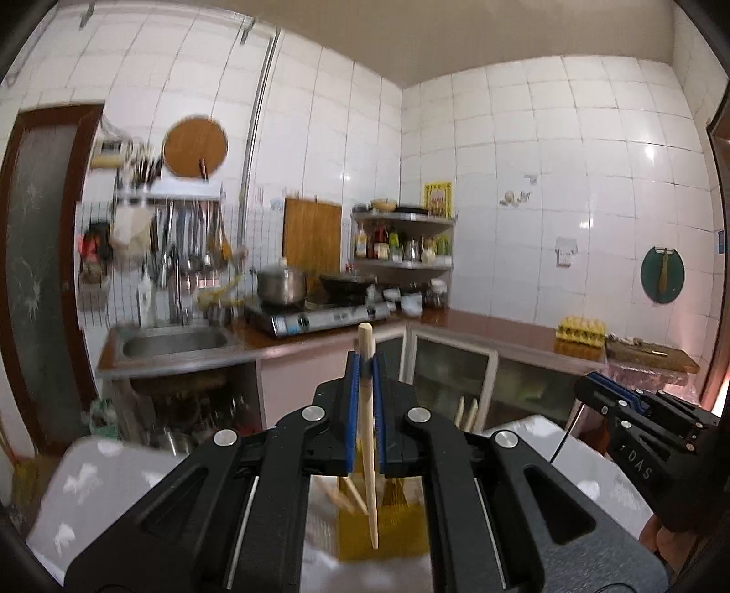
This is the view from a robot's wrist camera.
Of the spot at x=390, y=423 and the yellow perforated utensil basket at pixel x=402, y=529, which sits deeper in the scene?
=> The yellow perforated utensil basket at pixel x=402, y=529.
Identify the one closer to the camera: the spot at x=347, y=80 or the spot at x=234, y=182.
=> The spot at x=234, y=182.
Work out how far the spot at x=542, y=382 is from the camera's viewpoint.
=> Approximately 110 centimeters.
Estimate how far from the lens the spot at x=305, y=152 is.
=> Approximately 162 centimeters.
